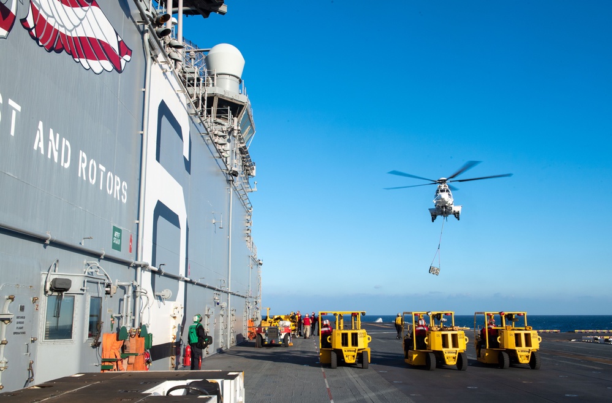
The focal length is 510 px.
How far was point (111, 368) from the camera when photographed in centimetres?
1094

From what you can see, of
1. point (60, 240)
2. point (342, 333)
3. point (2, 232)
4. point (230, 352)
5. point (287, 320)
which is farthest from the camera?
point (287, 320)

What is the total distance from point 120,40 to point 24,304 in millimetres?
7045

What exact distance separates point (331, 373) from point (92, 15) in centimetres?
1303

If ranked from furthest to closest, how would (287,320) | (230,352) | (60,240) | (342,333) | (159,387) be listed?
(287,320) → (230,352) → (342,333) → (60,240) → (159,387)

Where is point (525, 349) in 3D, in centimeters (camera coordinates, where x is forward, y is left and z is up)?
(1894, -812, -545)

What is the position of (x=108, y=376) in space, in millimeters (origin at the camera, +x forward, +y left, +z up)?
(5926, 2287, -2025)

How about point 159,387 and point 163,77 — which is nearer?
point 159,387

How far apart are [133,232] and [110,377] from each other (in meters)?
7.95

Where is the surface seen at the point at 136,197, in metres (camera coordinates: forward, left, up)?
(13.64, 4.50, 0.10)

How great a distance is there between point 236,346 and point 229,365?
11.0 m

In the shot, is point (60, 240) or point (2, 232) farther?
point (60, 240)

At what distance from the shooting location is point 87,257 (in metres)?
10.6

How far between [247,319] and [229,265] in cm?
1035

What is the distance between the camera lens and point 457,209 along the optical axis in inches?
1369

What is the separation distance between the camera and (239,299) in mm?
33000

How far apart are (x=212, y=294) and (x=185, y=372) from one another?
1778 centimetres

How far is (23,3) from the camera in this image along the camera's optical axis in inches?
327

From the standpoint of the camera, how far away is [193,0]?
2739cm

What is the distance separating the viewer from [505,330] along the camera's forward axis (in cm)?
1922

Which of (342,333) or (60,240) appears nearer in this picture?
(60,240)

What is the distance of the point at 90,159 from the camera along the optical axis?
35.1ft

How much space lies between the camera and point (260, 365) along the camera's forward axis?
765 inches
